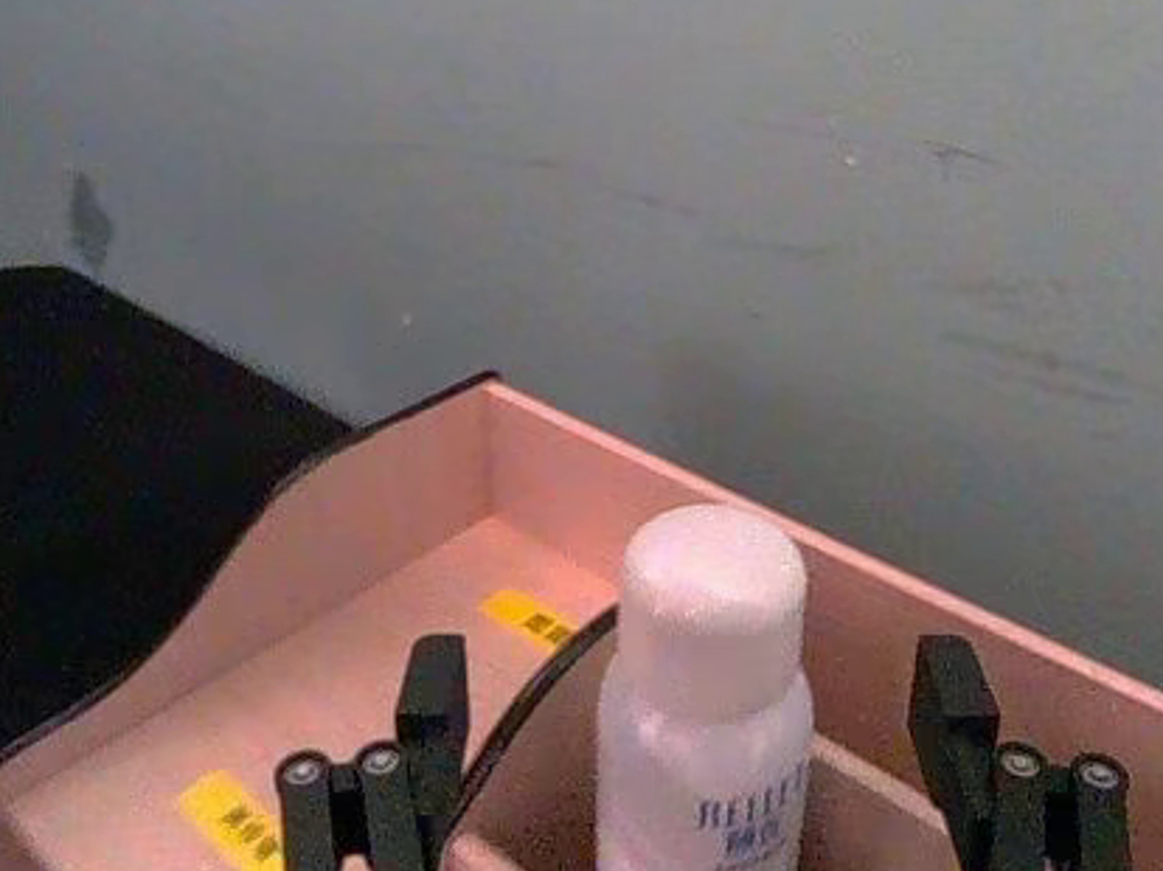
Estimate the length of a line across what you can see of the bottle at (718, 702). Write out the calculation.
Physical size: about 4.2 cm
Opposite edges: (599, 702), (813, 702)
Size in pixels = 813 - 599 = 214 px
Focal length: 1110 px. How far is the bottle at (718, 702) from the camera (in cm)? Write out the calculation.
Depth = focal length * physical size / size in pixels = 1110 * 4.2 / 214 = 21.8 cm
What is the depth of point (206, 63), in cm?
59.7
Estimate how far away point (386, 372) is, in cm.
58.9
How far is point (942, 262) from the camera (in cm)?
35.5
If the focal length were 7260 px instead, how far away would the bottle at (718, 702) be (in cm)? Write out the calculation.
Depth = focal length * physical size / size in pixels = 7260 * 4.2 / 214 = 142.5 cm
